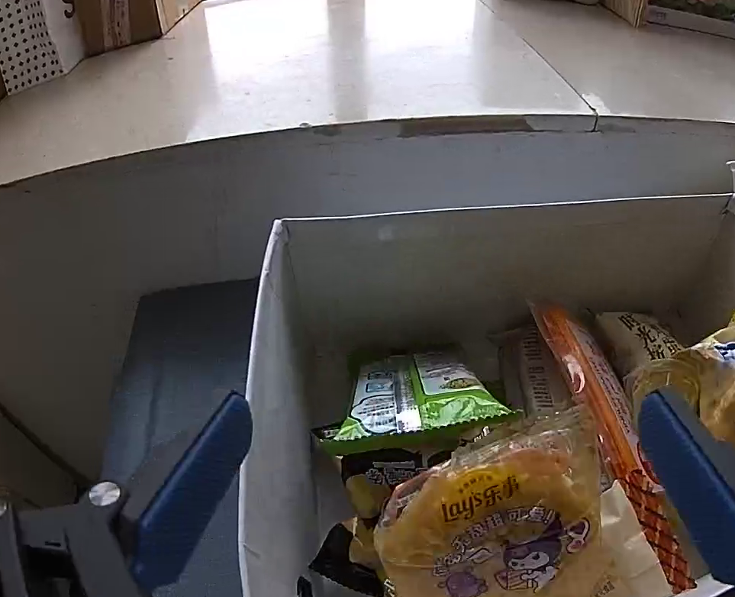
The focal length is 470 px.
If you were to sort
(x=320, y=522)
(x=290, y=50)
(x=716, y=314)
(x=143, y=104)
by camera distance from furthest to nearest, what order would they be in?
(x=290, y=50), (x=143, y=104), (x=716, y=314), (x=320, y=522)

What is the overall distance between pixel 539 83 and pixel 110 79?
17.01 inches

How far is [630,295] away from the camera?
285mm

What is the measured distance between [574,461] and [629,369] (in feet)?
0.425

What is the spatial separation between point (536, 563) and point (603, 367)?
0.427ft

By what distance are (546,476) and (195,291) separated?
315 mm

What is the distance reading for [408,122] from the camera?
0.288m

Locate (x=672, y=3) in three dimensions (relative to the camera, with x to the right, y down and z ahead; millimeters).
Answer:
(407, -407, 449)

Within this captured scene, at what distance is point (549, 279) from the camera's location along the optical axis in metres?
0.271

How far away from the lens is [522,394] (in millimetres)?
255

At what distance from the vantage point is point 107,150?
11.75 inches

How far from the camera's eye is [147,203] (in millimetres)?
316

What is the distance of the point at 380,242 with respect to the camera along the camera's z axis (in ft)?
0.813

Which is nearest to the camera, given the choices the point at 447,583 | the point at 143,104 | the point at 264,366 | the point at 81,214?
the point at 447,583

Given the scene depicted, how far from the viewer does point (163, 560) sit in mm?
72

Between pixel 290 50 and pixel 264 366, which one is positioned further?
pixel 290 50

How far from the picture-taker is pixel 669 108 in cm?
29.6

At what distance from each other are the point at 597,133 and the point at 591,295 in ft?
0.392

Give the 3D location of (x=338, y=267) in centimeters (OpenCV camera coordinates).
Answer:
(-1.6, -1.7, 26.0)

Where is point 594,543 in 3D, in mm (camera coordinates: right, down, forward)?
(79, 94, 142)

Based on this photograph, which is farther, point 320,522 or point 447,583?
point 320,522

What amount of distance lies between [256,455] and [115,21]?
0.589m

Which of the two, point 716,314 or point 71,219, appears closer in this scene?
point 716,314
